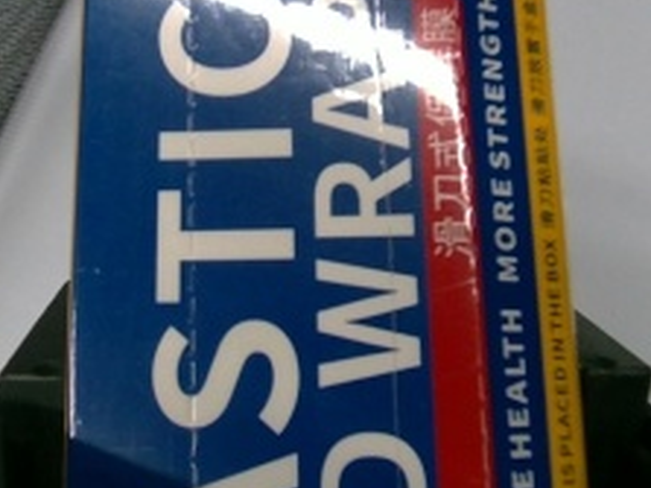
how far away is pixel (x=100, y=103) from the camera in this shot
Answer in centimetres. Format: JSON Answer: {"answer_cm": 7.4}
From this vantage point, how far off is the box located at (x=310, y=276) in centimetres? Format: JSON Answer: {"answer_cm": 7.1}
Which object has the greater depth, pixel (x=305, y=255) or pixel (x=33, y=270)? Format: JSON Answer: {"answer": "pixel (x=33, y=270)"}
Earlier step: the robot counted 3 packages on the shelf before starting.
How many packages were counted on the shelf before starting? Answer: There were 3 packages counted on the shelf.
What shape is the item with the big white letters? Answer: It looks rectangular, with long straight sides.
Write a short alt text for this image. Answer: Close-up of a shiny blue plastic wrap package turned sideways, with red and yellow bands.
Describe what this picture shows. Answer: A blue box of plastic food wrap with large white lettering and red and yellow stripes is seen up close against a pale surface, with dark gripper parts on both sides.
